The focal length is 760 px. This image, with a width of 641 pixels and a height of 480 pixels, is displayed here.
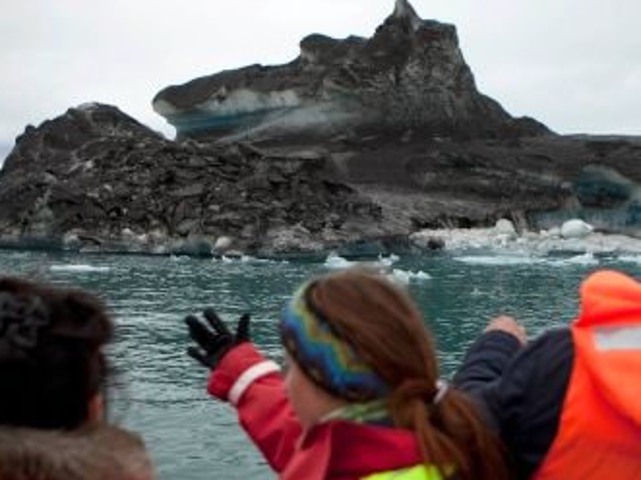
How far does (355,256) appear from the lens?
109 ft

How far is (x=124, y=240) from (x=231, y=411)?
85.7ft

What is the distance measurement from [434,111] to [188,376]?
53.8 meters

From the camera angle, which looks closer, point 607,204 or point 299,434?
point 299,434

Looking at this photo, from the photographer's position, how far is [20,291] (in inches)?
48.4

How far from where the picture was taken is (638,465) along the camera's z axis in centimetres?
114

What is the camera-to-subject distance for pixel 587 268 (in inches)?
1162

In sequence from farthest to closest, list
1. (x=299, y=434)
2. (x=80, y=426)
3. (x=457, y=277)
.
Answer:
1. (x=457, y=277)
2. (x=299, y=434)
3. (x=80, y=426)

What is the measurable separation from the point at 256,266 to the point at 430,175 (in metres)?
25.8

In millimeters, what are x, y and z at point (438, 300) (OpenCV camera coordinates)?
(2817, 1452, 17929)

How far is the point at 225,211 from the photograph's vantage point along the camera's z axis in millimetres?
33997

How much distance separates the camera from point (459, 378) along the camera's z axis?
5.29ft

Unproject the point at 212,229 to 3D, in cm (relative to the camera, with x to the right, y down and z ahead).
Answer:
(-462, -44, 3324)

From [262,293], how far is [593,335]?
59.0 feet

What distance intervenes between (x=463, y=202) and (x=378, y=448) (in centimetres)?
4791

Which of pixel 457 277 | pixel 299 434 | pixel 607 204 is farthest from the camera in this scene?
pixel 607 204

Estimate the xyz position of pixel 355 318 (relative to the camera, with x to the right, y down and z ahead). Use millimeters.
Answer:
(59, 133, 1285)

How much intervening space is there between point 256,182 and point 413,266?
396 inches

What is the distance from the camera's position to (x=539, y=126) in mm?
63321

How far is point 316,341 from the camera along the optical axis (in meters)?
1.30

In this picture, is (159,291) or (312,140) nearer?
(159,291)

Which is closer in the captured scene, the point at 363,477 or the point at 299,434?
the point at 363,477

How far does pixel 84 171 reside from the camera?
1486 inches
